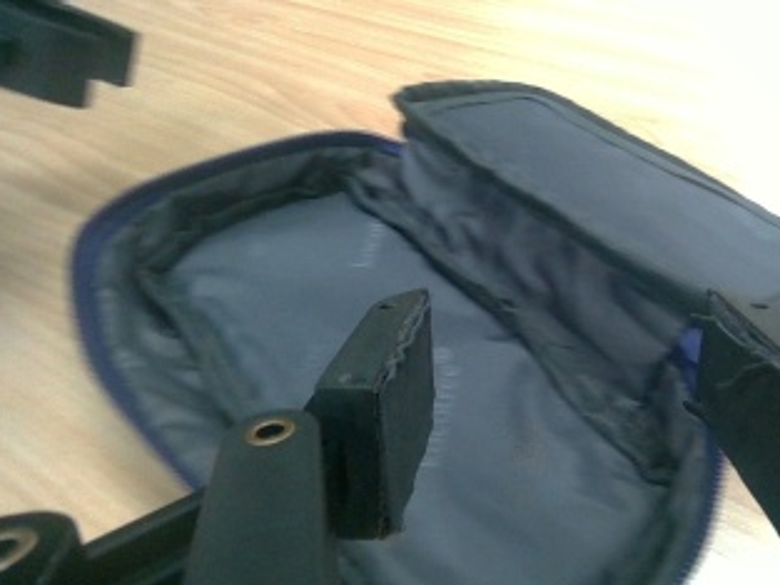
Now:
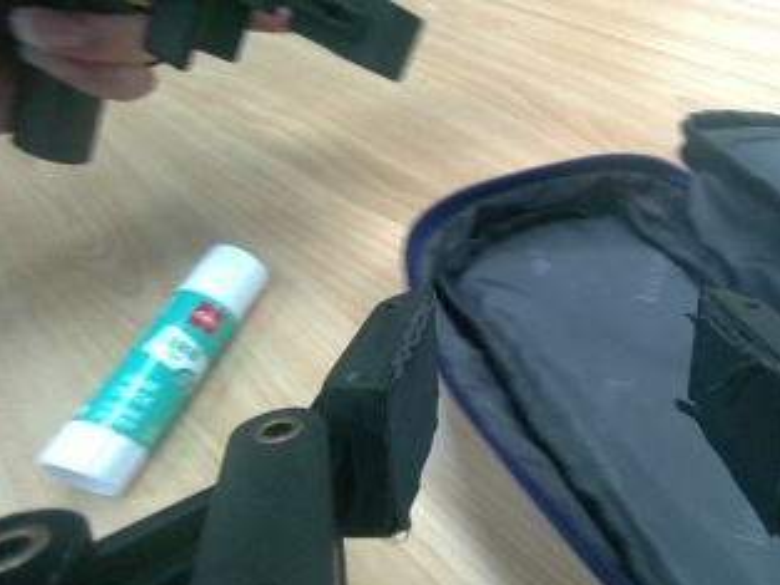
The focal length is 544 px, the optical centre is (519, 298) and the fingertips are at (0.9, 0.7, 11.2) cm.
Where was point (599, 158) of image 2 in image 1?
[308, 136]
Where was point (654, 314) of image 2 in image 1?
[368, 279]
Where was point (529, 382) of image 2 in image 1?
[228, 360]
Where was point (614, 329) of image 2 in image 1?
[325, 298]
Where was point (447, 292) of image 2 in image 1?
[147, 287]
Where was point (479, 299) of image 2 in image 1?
[187, 290]
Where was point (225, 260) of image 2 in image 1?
out of view
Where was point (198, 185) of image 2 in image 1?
out of view
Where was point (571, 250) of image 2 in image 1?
[292, 229]
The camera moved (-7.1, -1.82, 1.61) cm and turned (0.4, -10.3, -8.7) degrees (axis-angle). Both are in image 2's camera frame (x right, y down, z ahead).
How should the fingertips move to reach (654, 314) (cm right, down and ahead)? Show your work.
Match in image 1: (368, 279)
Lens distortion: small
Corrected for the turn = (368, 279) rotated by (-0.4, 10.3, 8.7) degrees = (473, 269)
Disparity in x = 473 - 654 = -181 px
Pixels from centre = 473 - 519 = -46 px
Depth = (focal length * move right - pixels from centre * move ahead) / disparity = (544 * (-7.1) - (-46) * 1.61) / (-181) = (-3862.4 - (-74.06)) / (-181) = -3788.34 / (-181) = 20.9 cm
Right of the camera = (x - centre x) * depth / focal length = (654 - 519) * 20.9 / 544 = 5.2 cm
Down from the camera = (y - centre y) * depth / focal length = (314 - 298) * 20.9 / 544 = 0.6 cm
From the fingertips = (right, down, depth) - fingertips = (5.2, 0.6, 20.9) - (0.9, 0.7, 11.2) = (4.3, -0.1, 9.7) cm
Would the fingertips close on that exact spot? no
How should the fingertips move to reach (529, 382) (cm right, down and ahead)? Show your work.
Match in image 1: (228, 360)
Lens distortion: small
Corrected for the turn = (228, 360) rotated by (-0.4, 10.3, 8.7) degrees = (338, 325)
Disparity in x = 338 - 529 = -191 px
Pixels from centre = 338 - 519 = -181 px
Depth = (focal length * move right - pixels from centre * move ahead) / disparity = (544 * (-7.1) - (-181) * 1.61) / (-191) = (-3862.4 - (-291.41)) / (-191) = -3570.99 / (-191) = 18.7 cm
Right of the camera = (x - centre x) * depth / focal length = (529 - 519) * 18.7 / 544 = 0.3 cm
Down from the camera = (y - centre y) * depth / focal length = (382 - 298) * 18.7 / 544 = 2.9 cm
From the fingertips = (right, down, depth) - fingertips = (0.3, 2.9, 18.7) - (0.9, 0.7, 11.2) = (-0.6, 2.2, 7.5) cm
Would the fingertips close on that exact spot? no
